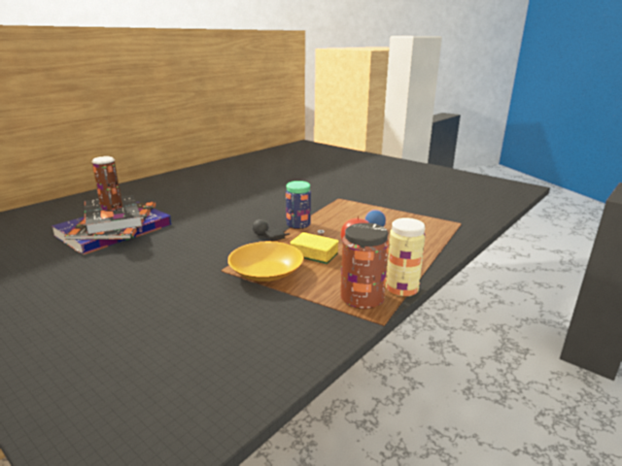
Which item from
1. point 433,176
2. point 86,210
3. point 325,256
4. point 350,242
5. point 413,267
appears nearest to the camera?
point 350,242

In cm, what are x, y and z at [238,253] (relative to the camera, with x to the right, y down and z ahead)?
(-16.5, 4.8, 101.5)

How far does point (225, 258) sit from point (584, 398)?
5.352 feet

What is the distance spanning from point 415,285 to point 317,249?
0.244 m

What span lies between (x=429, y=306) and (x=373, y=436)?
37.47 inches

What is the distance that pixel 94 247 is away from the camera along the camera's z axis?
1087 millimetres

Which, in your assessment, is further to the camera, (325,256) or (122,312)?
(325,256)

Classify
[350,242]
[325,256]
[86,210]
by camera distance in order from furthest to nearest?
[86,210]
[325,256]
[350,242]

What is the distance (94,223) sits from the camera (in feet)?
3.565

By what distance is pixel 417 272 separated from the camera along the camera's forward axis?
0.883 meters

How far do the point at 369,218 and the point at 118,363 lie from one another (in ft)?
2.304

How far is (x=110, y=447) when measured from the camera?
0.573 metres

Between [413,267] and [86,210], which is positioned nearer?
[413,267]

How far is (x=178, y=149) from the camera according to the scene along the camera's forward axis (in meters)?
1.725

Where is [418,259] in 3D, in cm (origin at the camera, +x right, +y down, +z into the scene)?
(21.0, 5.2, 87.1)

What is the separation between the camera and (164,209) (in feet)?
4.431

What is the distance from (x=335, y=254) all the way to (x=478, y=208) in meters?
0.574

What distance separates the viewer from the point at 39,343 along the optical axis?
0.764 metres

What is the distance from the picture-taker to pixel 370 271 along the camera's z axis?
82.2cm

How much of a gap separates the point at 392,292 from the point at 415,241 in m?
0.126

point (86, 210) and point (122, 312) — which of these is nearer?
point (122, 312)

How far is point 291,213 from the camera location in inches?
46.98

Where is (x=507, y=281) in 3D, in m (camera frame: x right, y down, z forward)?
(1.181, 0.289, 2.667)
